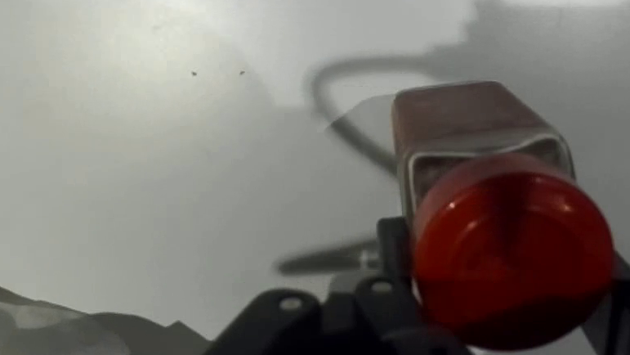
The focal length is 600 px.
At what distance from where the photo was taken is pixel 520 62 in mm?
244

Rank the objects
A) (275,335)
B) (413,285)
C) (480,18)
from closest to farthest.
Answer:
(275,335) → (413,285) → (480,18)

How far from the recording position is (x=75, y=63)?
0.259 m

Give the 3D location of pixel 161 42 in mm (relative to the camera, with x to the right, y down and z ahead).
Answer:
(-62, -56, 254)

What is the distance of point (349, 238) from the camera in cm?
26.7

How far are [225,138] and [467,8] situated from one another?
0.378ft

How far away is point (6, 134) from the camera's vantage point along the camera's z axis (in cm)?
26.7

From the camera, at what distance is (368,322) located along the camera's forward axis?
114 mm

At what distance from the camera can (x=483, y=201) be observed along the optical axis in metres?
0.123

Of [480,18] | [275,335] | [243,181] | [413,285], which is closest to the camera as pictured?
[275,335]

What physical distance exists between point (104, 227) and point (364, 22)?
0.144 meters

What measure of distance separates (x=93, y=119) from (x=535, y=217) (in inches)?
7.88

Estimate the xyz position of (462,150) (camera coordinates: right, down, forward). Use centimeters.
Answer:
(3.8, -0.7, 15.1)

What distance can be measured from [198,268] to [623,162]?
19.4 cm

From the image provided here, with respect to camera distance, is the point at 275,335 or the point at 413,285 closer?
the point at 275,335

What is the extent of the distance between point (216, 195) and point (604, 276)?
0.177 meters

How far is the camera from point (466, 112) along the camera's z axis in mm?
177

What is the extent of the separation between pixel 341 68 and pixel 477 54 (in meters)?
0.057

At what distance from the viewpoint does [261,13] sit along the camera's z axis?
0.815 ft

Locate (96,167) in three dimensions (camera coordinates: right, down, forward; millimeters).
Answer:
(-93, -4, 268)

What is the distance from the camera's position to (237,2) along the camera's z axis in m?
0.248

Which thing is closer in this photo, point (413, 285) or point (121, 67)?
point (413, 285)
